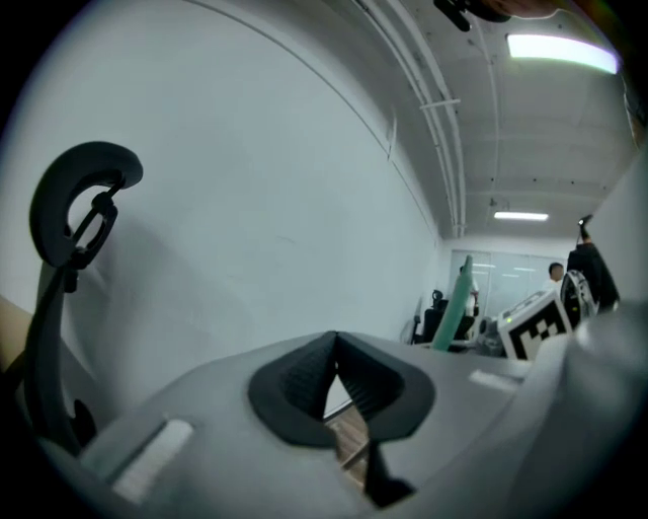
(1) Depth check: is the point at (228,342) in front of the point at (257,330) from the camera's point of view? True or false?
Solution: true
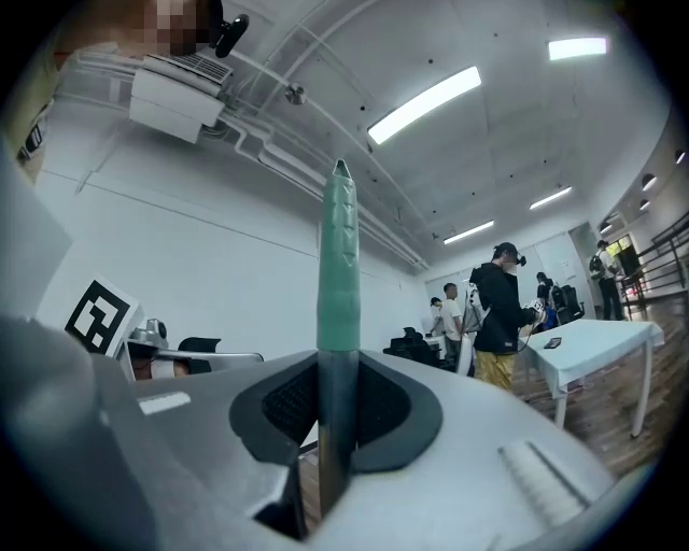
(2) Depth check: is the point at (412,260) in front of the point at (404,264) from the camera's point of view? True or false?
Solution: true
